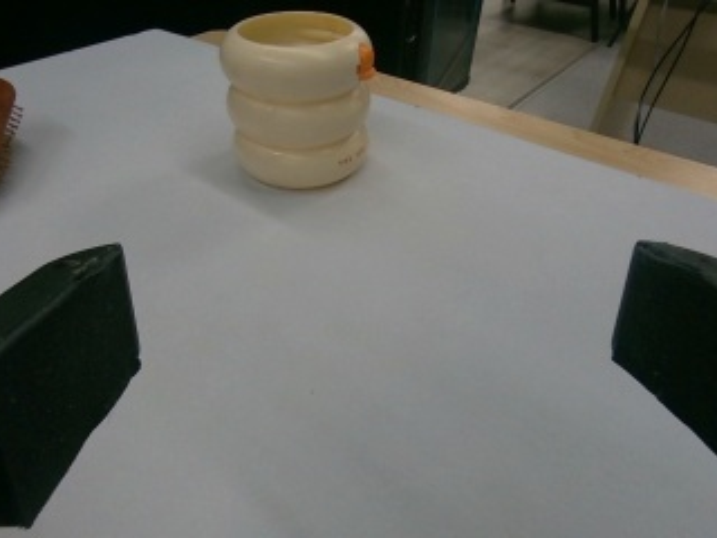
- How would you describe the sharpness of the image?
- The image is somewhat soft and lacks fine detail.
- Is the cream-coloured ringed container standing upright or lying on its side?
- It is standing upright.
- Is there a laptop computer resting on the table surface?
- No, there is no laptop computer on the table surface.
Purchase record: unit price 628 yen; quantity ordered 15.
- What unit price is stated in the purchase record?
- 628 yen
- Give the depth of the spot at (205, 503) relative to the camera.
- 18.9 centimetres
